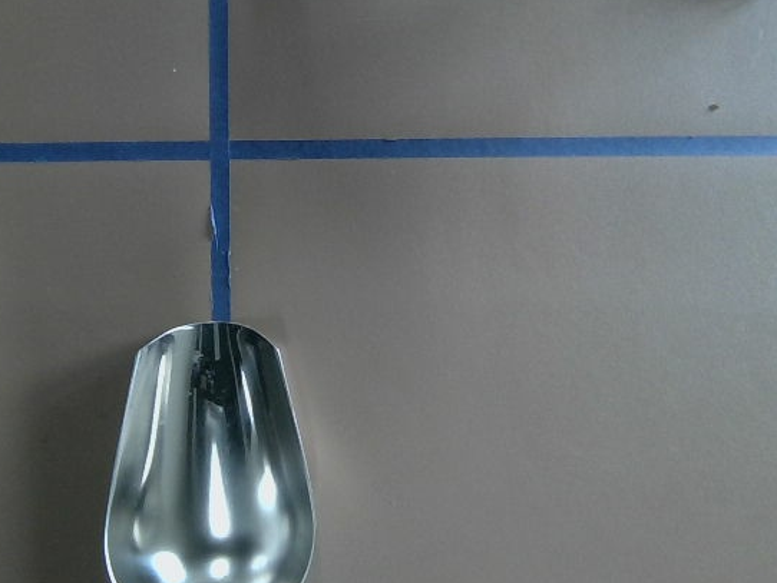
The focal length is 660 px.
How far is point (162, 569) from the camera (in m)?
0.317
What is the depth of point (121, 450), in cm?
32.0
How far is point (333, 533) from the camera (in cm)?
34.9
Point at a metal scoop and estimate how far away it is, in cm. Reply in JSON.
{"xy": [210, 514], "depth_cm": 32.2}
